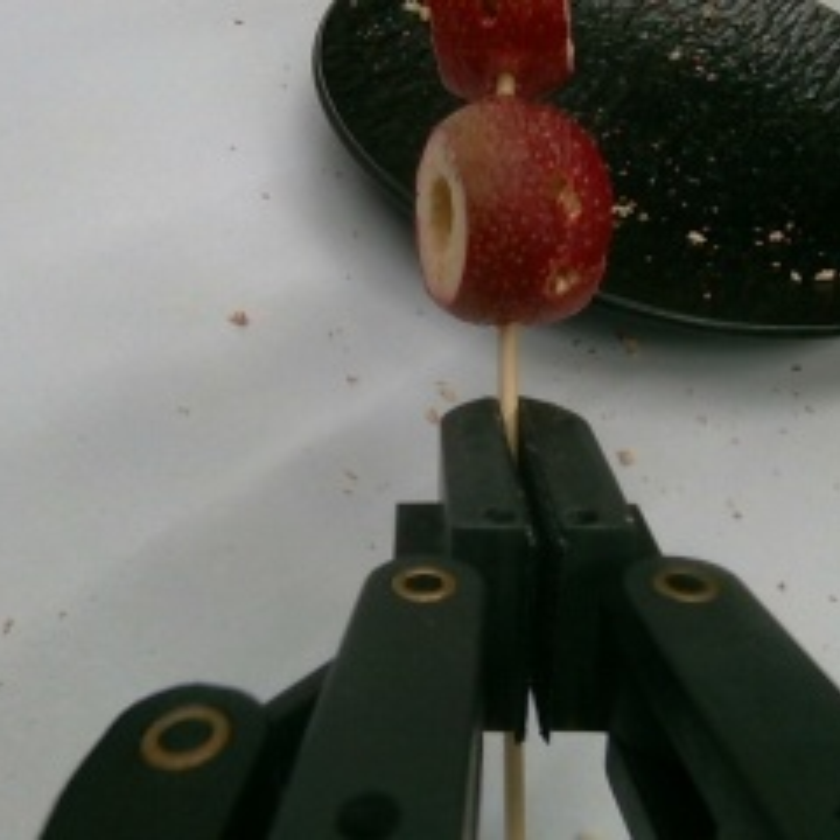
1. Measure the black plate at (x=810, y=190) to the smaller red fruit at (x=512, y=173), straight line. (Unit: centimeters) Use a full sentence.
Taking depth into account, the black plate at (x=810, y=190) and the smaller red fruit at (x=512, y=173) are 18.8 centimeters apart.
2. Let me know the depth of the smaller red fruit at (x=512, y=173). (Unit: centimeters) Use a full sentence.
From the lens, the smaller red fruit at (x=512, y=173) is about 8.0 centimeters away.
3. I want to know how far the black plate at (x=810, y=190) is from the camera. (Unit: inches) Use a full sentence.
From where the picture was taken, the black plate at (x=810, y=190) is about 9.0 inches away.
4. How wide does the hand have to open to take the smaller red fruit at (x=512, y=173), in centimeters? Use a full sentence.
The span of the smaller red fruit at (x=512, y=173) from edge to edge is 2.3 centimeters.
